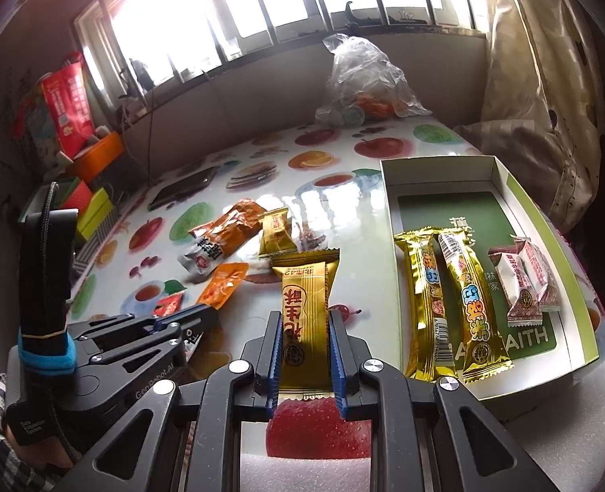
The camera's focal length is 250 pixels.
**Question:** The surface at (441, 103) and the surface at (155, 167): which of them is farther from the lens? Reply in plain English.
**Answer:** The surface at (155, 167) is further.

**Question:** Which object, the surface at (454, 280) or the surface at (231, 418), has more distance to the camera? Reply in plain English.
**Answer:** the surface at (454, 280)

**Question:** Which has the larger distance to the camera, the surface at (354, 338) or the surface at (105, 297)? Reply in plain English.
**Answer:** I'd go with the surface at (105, 297).

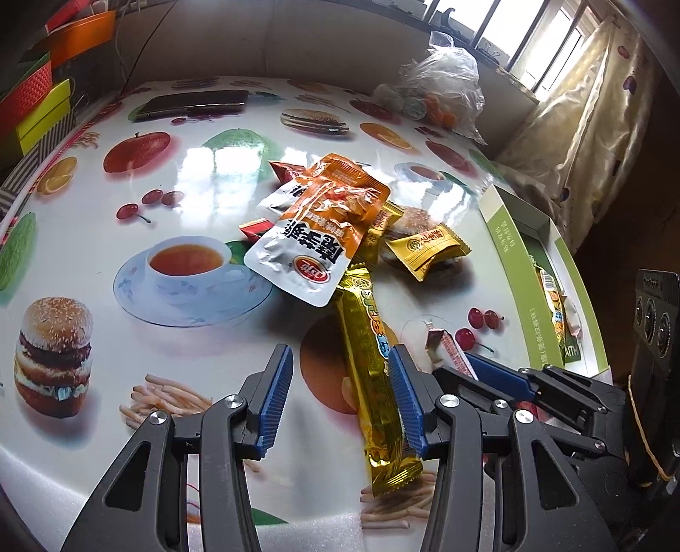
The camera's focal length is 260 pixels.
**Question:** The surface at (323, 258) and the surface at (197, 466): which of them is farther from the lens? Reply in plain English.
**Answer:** The surface at (323, 258) is further.

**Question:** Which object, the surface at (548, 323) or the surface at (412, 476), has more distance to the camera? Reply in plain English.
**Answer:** the surface at (548, 323)

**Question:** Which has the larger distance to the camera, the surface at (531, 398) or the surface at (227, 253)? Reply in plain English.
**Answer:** I'd go with the surface at (227, 253).

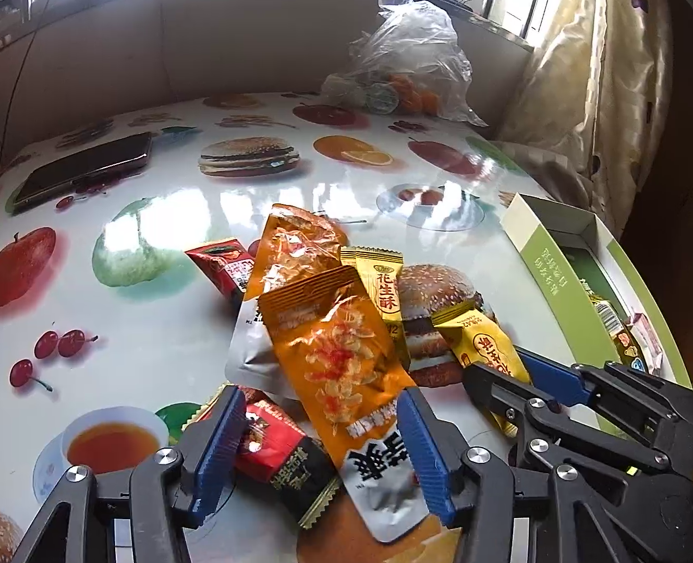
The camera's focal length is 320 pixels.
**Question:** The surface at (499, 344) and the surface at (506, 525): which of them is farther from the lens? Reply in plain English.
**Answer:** The surface at (499, 344) is further.

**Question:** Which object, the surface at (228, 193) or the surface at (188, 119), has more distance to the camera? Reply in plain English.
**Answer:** the surface at (188, 119)

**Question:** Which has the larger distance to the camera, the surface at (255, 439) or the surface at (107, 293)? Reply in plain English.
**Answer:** I'd go with the surface at (107, 293).

